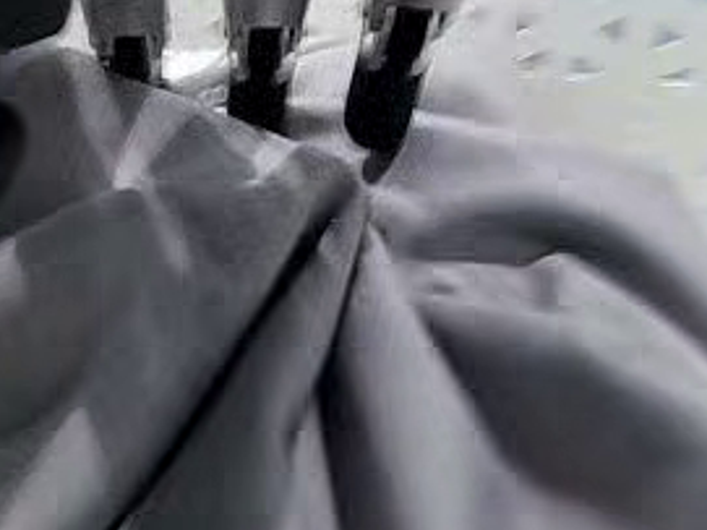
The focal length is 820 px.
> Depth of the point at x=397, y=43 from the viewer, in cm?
14.1cm
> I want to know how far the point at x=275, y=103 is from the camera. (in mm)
154mm
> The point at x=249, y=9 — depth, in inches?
5.5in
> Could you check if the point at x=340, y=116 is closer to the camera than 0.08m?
no
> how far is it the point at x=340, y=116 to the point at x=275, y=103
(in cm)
4.0cm
